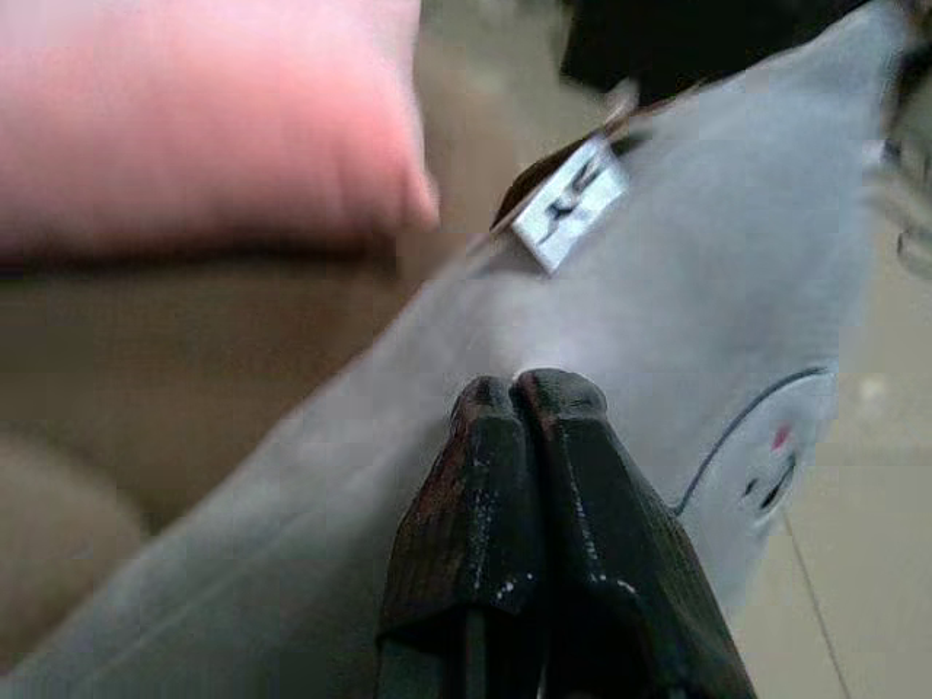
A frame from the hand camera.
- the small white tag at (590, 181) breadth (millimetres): 13
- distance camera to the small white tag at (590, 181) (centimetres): 13
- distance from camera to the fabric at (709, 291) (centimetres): 14
